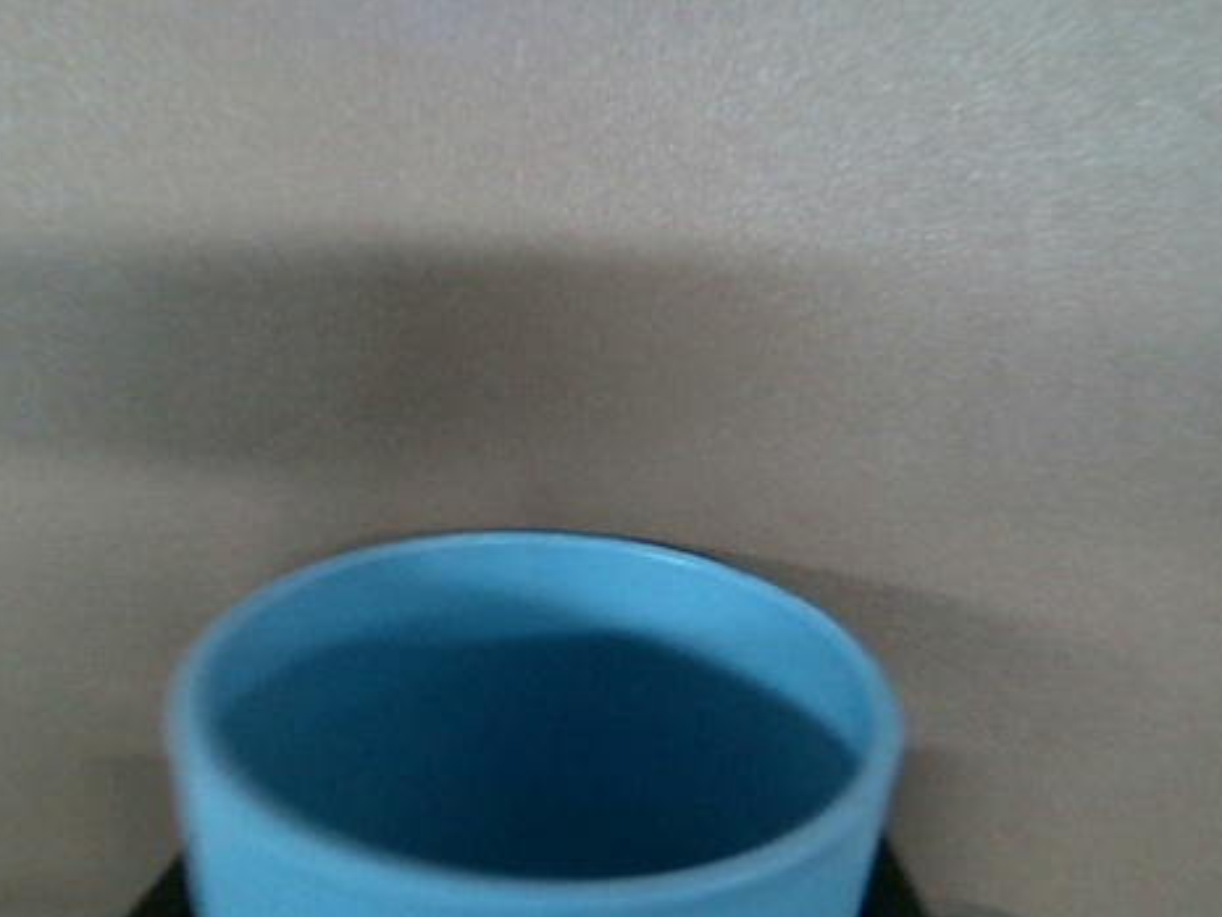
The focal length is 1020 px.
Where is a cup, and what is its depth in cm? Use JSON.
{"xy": [532, 800], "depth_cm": 15.5}
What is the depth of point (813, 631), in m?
0.135
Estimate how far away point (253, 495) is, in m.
0.155
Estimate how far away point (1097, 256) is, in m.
0.139
